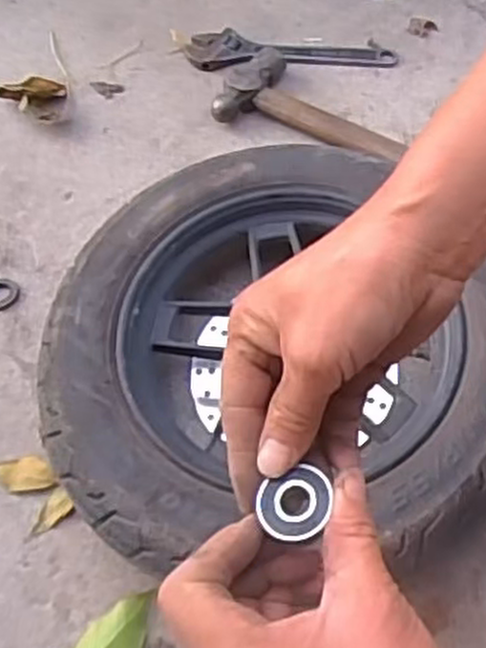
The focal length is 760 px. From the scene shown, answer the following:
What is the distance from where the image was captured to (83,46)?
867 mm

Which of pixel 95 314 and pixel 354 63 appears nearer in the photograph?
pixel 95 314

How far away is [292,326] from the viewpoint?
11.94 inches

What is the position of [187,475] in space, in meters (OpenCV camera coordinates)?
(-0.035, 0.101, 0.552)

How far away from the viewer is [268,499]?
1.070ft

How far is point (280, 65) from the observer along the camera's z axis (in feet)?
2.712

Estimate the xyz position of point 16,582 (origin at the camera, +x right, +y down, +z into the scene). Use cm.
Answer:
(-15.8, 18.2, 61.5)

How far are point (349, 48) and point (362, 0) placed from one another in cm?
8.3

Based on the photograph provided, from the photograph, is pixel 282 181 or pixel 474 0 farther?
pixel 474 0

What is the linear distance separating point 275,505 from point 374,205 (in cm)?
12.8

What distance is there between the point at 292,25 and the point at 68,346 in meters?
0.495

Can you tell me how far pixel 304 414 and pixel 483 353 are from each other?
304mm

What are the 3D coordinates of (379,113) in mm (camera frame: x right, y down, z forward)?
(150, -232, 805)

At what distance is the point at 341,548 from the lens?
30.5 centimetres

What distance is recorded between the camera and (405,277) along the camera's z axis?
29.0cm

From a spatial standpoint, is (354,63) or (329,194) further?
(354,63)

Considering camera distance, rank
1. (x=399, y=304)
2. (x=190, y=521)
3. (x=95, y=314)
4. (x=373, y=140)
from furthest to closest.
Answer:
(x=373, y=140) > (x=95, y=314) > (x=190, y=521) > (x=399, y=304)

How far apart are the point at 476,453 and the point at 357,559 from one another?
25.9 centimetres

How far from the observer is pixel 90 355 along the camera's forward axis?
59.4 cm

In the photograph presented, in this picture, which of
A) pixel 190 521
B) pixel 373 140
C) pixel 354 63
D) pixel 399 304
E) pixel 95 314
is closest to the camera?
pixel 399 304

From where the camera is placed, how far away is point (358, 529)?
308 mm

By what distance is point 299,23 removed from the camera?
870mm

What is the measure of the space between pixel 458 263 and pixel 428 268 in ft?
0.053
